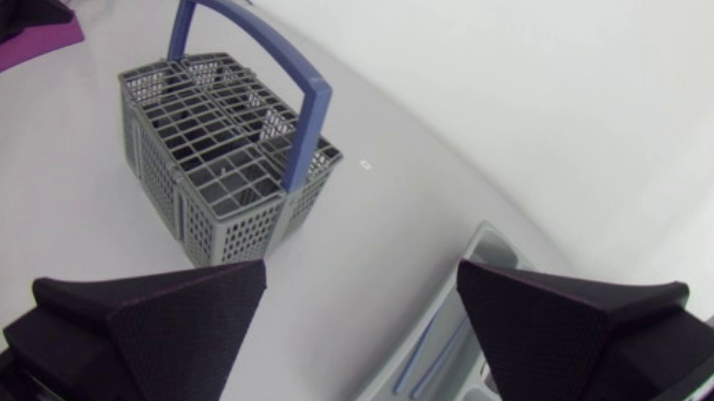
The real-world distance between pixel x=330, y=276 and pixel x=165, y=26 is approximately 67 centimetres.
Comparing pixel x=306, y=40 and pixel x=165, y=26, the smaller distance from the camera belongs to pixel x=165, y=26.
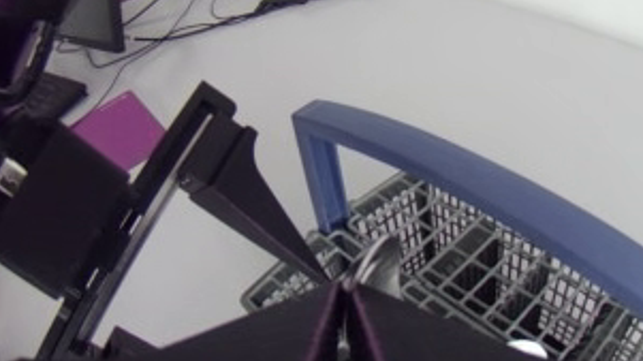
The real-world distance between pixel x=283, y=144 and pixel x=231, y=178 is approximately 36 centimetres.
Comparing pixel x=167, y=69 and pixel x=231, y=178, the smaller distance from the camera belongs to pixel x=231, y=178.
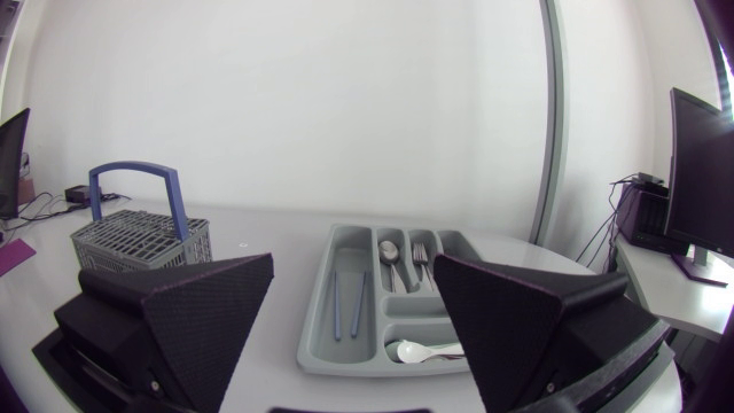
The real-world distance between pixel x=315, y=102 and pixel x=468, y=29 is approximately 57 centimetres.
Comparing pixel x=391, y=266 and pixel x=461, y=16, the smaller distance from the camera belongs to pixel x=391, y=266.
